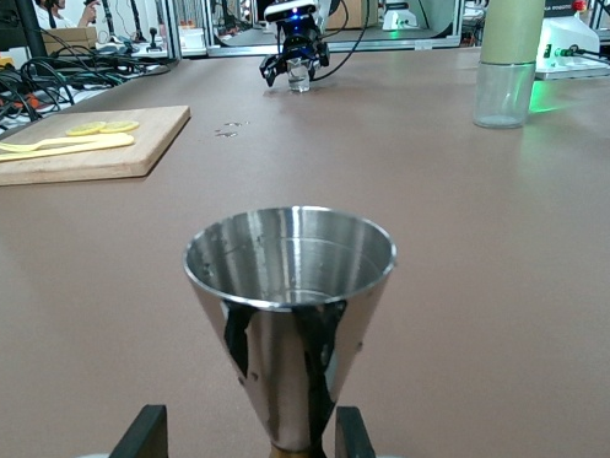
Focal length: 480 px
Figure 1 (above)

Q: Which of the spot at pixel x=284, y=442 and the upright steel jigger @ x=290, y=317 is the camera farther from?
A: Farther: the spot at pixel x=284, y=442
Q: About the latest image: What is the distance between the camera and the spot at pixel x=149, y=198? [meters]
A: Estimated at 0.458 metres.
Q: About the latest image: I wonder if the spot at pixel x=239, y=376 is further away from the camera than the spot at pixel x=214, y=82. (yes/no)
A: no
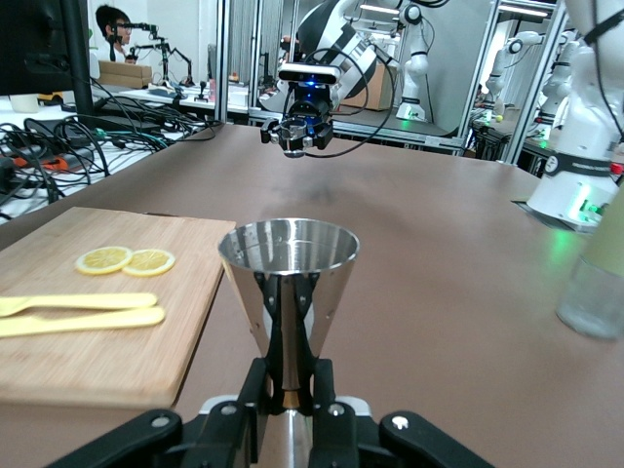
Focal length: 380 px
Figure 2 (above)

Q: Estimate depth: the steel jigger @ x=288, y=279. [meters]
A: Somewhere near 0.106 metres.
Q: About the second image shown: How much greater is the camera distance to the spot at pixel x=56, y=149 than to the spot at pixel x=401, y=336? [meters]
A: 0.360 metres, approximately.
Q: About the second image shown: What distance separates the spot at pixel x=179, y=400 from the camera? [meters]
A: The depth is 0.290 metres.
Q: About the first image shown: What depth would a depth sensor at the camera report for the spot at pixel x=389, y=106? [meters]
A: It's roughly 0.827 metres from the lens.
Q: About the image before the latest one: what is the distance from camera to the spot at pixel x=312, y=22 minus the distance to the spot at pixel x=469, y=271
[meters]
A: 0.660 metres more distance.
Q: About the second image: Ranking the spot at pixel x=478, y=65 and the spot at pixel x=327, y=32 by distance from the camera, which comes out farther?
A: That would be the spot at pixel x=478, y=65.
